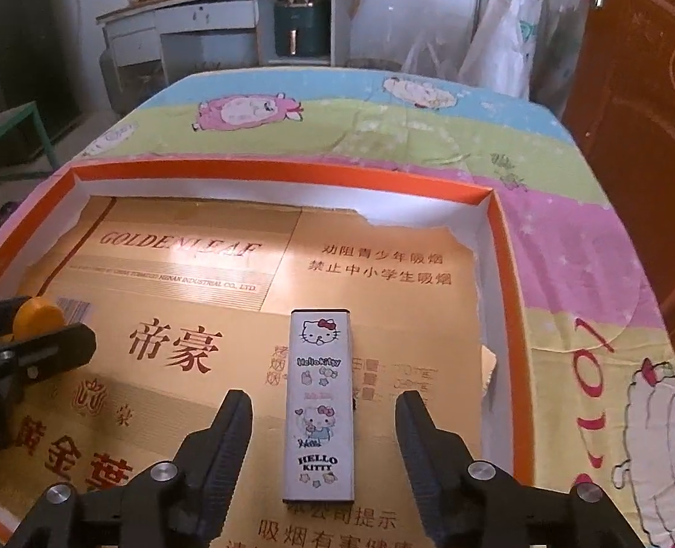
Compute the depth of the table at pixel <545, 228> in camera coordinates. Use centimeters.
Depth: 23.2 centimeters.
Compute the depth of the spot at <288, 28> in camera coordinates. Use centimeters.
Depth: 137.5 centimeters.
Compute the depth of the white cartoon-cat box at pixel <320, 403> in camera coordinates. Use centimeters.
Depth: 13.0 centimeters.
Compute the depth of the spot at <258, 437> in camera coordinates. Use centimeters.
Depth: 13.2 centimeters.
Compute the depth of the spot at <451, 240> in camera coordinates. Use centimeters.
Depth: 20.6 centimeters.
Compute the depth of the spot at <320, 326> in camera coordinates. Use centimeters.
Depth: 15.1 centimeters.
